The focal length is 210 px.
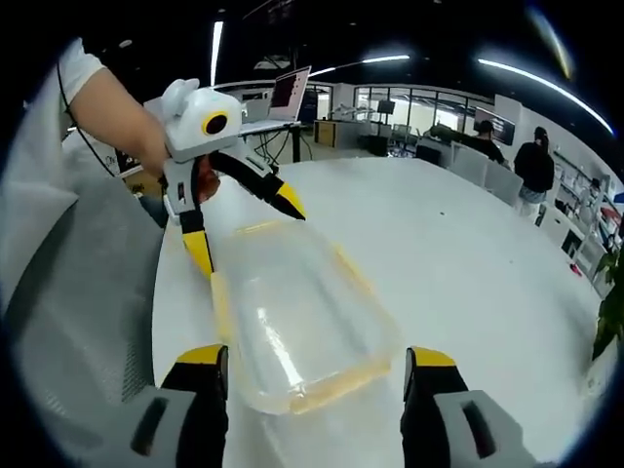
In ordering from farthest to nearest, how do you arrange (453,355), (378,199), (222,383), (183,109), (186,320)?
(378,199) → (186,320) → (453,355) → (183,109) → (222,383)

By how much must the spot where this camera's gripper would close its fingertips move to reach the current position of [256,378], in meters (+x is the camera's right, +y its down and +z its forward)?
(-0.057, 0.051, 0.011)

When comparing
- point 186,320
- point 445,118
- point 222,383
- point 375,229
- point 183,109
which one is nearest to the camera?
point 222,383

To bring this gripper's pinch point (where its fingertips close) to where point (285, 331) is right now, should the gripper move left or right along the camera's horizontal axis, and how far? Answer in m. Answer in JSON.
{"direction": "left", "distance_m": 0.037}

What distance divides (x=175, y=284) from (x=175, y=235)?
14.2 cm

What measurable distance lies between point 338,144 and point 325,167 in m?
4.625

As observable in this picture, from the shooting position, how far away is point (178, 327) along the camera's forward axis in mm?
187

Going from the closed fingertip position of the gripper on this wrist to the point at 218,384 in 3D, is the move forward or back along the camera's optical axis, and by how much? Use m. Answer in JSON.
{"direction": "back", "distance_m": 0.056}

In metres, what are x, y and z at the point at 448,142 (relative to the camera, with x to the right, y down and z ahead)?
(3.031, -2.388, 3.435)

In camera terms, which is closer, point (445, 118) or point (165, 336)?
point (165, 336)

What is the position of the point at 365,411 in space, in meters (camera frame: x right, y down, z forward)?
(0.044, 0.140, 0.131)

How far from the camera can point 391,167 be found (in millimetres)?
736

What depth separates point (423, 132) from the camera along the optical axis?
4.430 metres

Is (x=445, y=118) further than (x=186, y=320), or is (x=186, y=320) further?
(x=445, y=118)

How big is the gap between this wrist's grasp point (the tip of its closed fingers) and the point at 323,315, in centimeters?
6.2

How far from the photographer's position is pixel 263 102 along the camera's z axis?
4842mm

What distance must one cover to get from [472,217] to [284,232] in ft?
1.689

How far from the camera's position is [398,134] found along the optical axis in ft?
15.286

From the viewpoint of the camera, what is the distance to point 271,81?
4.542 meters

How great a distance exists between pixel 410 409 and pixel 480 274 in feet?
1.037

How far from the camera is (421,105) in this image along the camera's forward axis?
4.186 metres

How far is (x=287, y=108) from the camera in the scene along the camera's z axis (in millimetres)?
684

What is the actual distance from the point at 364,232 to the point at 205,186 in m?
0.259

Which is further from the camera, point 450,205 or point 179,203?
point 450,205

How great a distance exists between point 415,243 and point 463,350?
0.204 metres

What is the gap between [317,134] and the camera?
15.894ft

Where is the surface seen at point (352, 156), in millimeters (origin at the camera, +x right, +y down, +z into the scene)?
(874, -2066, 4213)
